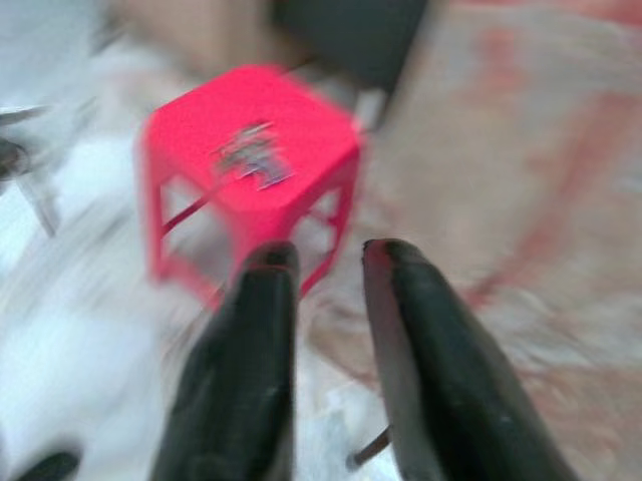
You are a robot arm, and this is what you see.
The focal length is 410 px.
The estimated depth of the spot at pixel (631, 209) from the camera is 10.0 inches.
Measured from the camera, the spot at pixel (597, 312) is 12.5 inches away.
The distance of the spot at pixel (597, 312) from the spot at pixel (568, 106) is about 7.0 inches.
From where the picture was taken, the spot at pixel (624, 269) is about 11.1 inches away.
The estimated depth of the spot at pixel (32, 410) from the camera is 29.6 inches.
